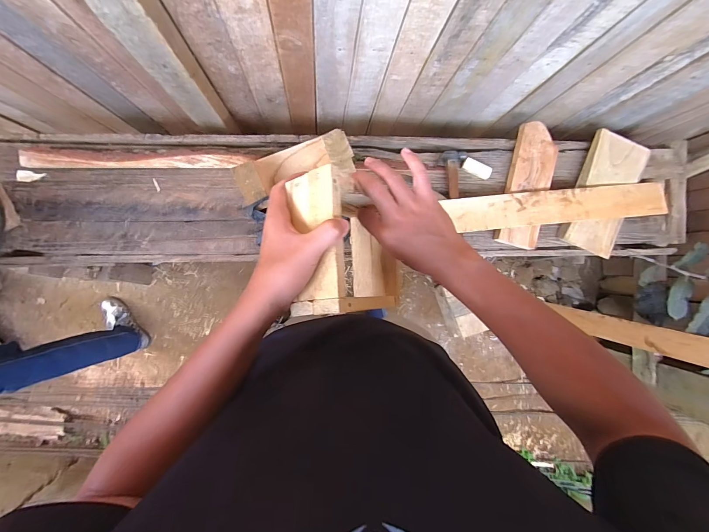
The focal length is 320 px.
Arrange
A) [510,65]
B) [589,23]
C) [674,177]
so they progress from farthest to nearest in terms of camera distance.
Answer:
[674,177] → [510,65] → [589,23]

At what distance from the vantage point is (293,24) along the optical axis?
60.8cm

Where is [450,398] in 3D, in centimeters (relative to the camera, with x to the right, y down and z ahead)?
(10.5, 14.5, 34.6)

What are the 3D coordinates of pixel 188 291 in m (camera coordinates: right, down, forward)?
(-0.779, 0.120, 1.481)

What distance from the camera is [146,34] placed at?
557mm

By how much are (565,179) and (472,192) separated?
12.09 inches

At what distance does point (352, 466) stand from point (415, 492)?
69 millimetres

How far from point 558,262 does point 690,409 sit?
69.2 centimetres

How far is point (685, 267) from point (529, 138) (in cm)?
70.7

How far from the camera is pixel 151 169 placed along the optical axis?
0.817 metres

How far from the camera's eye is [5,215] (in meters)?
0.771

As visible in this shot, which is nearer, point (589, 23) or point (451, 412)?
point (451, 412)

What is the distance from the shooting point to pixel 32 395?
4.583 feet

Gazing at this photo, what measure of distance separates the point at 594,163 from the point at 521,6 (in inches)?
21.50

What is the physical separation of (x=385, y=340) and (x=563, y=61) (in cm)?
78.0

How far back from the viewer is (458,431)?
329 millimetres

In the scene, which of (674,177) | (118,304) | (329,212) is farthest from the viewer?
(118,304)

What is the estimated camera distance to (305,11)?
0.570 meters

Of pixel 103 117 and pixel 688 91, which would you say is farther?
pixel 103 117

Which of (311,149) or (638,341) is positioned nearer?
(311,149)

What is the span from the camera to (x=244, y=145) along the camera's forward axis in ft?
2.786

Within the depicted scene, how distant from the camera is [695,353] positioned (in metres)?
0.982

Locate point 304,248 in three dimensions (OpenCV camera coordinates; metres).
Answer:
(-0.047, -0.016, 0.298)
